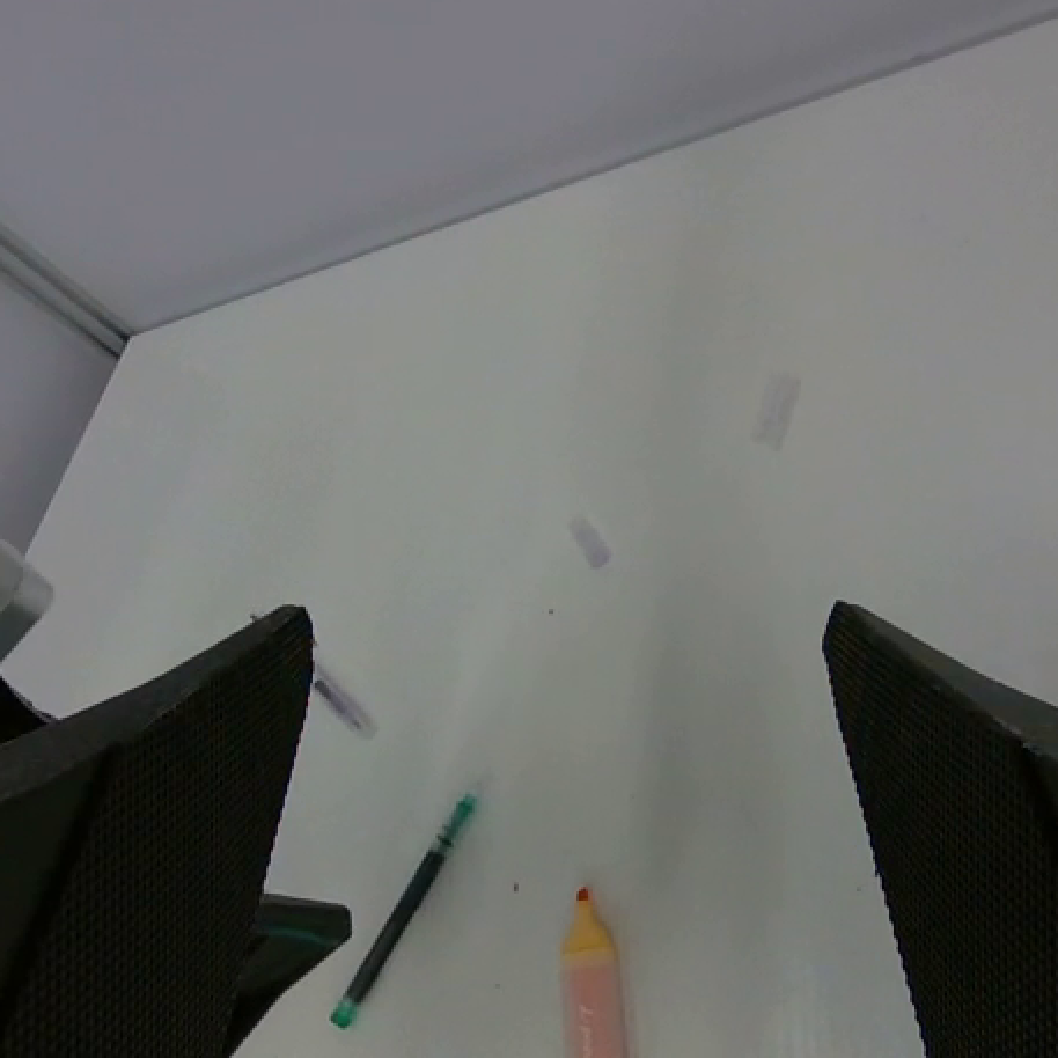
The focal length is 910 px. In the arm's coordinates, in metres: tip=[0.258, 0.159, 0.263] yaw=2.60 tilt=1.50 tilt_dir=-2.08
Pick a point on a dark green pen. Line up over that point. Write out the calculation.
Dark green pen: at (364, 978)
Where the gripper would land: (886, 919)
Gap right in the image ~ -0.235 m
Gap up in the image ~ -0.004 m
Image right, in the arm's axes = (cos(yaw), sin(yaw)) = (cos(2.60), sin(2.60)) = (-0.857, 0.516)
Image up, in the arm's axes = (-sin(yaw), cos(yaw)) = (-0.516, -0.857)
Move = gap right * image right + gap up * image up = -0.235 * (-0.857, 0.516) + (-0.004) * (-0.516, -0.857) = (0.203, -0.118) m
Goal = tip + move = (0.258, 0.159) + (0.203, -0.118) = (0.461, 0.041) m
Distance to move = sqrt(0.203**2 + (-0.118)**2) = 0.235 m
Lined up before moving (within 0.02 m)? 0.235 >= 0.02, so no
